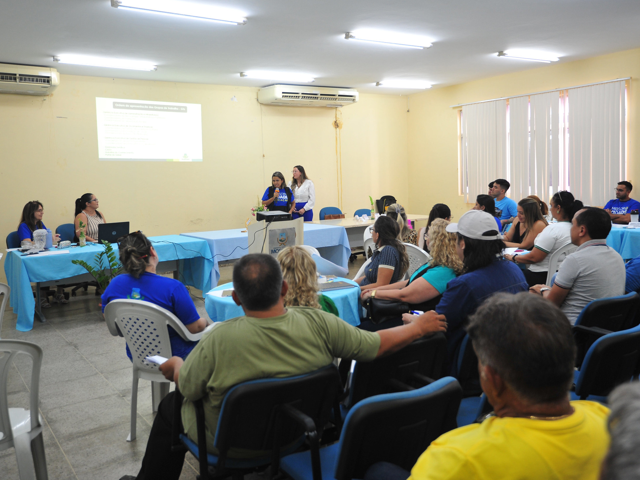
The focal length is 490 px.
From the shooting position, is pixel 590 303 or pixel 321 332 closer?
pixel 321 332

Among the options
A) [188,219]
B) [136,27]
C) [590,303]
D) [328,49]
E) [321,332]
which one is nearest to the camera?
[321,332]

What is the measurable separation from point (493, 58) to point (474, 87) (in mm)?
1878

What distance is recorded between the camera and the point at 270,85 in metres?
8.31

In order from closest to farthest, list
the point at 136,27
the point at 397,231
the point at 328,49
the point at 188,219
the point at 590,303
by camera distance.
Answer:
the point at 590,303
the point at 397,231
the point at 136,27
the point at 328,49
the point at 188,219

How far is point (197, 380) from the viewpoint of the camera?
1.59 meters

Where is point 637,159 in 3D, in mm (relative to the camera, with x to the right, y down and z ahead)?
(4494, -1141, 6975)

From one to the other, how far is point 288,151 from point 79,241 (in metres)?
4.26

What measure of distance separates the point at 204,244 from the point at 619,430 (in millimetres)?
5482

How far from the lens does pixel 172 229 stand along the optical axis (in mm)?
7995

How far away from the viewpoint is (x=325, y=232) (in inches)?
254

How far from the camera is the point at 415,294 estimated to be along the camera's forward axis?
105 inches

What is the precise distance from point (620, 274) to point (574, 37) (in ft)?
14.7

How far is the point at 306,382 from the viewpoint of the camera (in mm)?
1537

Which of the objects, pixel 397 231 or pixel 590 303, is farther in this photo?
pixel 397 231

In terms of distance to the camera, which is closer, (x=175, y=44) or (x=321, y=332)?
(x=321, y=332)

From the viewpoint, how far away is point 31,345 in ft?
6.02

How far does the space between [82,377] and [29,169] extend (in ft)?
14.3

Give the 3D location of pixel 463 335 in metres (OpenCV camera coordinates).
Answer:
(0.64, 0.42, 2.20)

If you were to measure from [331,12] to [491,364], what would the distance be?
14.9 ft

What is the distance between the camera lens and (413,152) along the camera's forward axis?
1024cm

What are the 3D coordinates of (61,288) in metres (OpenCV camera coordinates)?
(-3.15, 0.59, 6.03)

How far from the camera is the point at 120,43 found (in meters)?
5.60
